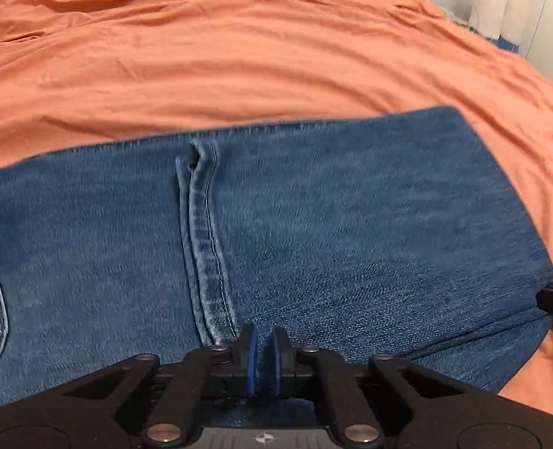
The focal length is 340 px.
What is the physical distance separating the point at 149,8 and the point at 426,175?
61.0 cm

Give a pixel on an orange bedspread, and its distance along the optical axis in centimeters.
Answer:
(217, 53), 37.8 centimeters

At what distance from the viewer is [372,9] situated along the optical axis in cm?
64.5

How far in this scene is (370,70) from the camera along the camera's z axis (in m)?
0.388

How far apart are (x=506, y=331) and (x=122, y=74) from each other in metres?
0.435

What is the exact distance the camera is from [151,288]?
169 millimetres

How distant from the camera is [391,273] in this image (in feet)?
0.618

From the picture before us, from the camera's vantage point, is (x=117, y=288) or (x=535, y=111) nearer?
(x=117, y=288)

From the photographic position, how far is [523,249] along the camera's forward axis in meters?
0.210

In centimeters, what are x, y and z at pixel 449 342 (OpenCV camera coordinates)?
(9.5, 6.1, 15.7)

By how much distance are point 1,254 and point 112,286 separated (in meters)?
0.094

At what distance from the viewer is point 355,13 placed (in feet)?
1.928

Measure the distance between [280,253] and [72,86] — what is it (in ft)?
1.100

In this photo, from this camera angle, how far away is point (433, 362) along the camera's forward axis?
0.497 feet

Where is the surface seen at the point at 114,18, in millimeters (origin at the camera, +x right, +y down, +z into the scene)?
(-315, -423, 527)

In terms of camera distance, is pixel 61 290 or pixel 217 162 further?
pixel 217 162

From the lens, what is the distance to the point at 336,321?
0.164 m

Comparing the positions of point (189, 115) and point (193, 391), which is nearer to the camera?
point (193, 391)
